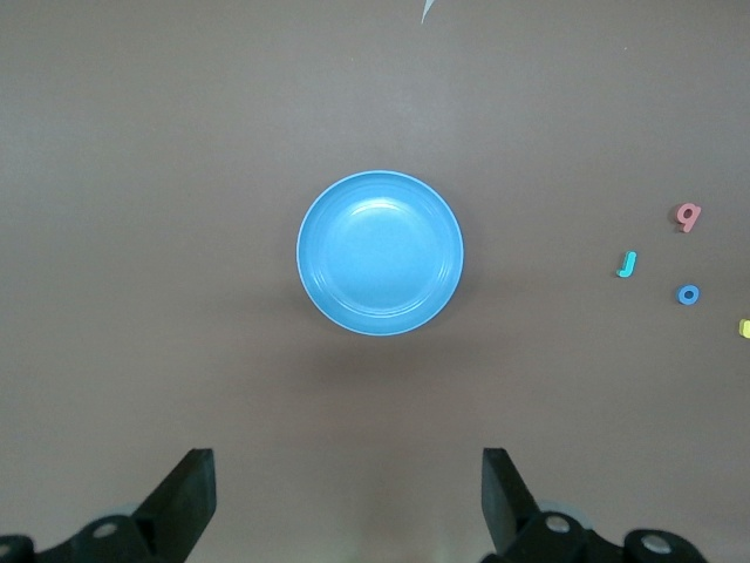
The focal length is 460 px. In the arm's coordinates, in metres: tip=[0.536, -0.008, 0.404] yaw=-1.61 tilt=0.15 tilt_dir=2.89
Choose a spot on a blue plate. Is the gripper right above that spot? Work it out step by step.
Blue plate: pixel (379, 243)
Where the gripper would land: (380, 259)
Error right in the image ≈ -0.003 m
Error up in the image ≈ 0.020 m
Image right, in the arm's axes = (cos(yaw), sin(yaw)) = (cos(-1.61), sin(-1.61)) = (-0.039, -0.999)
Image up, in the arm's axes = (-sin(yaw), cos(yaw)) = (0.999, -0.039)
Move = error right × image right + error up × image up = -0.003 × (-0.039, -0.999) + 0.020 × (0.999, -0.039) = (0.020, 0.002) m
Goal = tip + move = (0.536, -0.008) + (0.020, 0.002) = (0.556, -0.006) m
Length of the move = √(0.020² + 0.002²) = 0.02010 m
Lined up (within 0.02 m)? 0.02010 ≥ 0.02, so no
